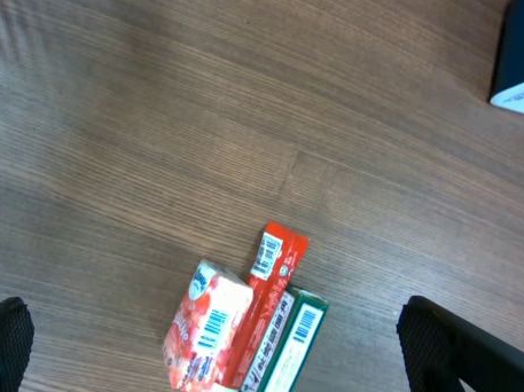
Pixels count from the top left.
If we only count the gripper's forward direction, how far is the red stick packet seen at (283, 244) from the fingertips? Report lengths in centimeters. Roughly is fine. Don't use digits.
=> sixteen centimetres
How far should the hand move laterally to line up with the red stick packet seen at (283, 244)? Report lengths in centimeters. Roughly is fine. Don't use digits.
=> five centimetres right
